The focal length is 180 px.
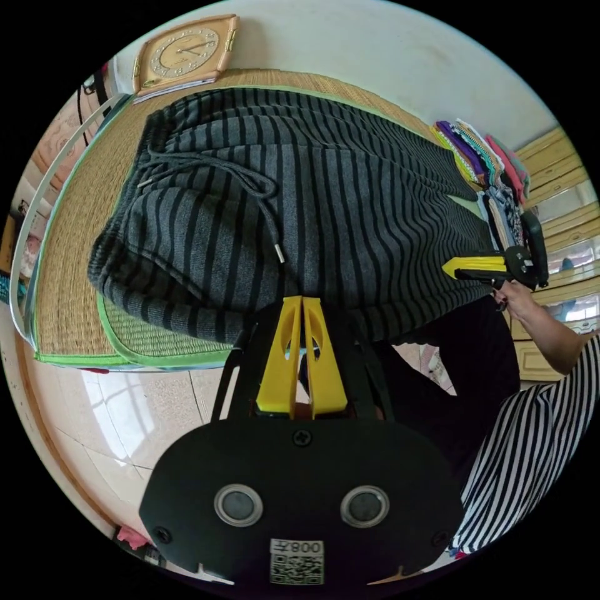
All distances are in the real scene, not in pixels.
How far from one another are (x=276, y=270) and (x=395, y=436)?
0.175m

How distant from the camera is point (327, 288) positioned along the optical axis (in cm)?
20.0

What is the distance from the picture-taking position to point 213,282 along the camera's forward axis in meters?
0.173

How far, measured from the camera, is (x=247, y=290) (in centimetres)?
17.7

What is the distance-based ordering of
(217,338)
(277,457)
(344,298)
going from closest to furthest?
1. (277,457)
2. (217,338)
3. (344,298)

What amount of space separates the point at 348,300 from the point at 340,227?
3.92 inches

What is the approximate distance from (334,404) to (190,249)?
0.655 ft

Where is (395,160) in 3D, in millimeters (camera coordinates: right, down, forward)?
(214, -330, 282)

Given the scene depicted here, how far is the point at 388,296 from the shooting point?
0.224 metres

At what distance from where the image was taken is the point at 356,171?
0.727ft

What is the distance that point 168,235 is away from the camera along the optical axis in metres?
0.162

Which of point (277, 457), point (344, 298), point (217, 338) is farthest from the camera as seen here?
point (344, 298)

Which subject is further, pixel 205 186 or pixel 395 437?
pixel 205 186

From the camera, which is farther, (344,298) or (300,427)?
(344,298)

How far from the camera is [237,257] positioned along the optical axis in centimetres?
17.5

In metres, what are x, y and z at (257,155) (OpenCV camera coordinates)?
(-0.066, -0.223, 0.199)

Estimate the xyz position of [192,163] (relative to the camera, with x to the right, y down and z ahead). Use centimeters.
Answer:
(-15.7, -20.5, 17.3)

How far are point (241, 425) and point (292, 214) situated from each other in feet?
0.702

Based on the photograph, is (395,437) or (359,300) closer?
(395,437)

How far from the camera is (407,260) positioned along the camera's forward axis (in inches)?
9.40

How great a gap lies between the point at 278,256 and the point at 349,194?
0.146 meters

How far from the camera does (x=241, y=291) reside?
177 mm

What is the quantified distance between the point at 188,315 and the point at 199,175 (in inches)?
7.75
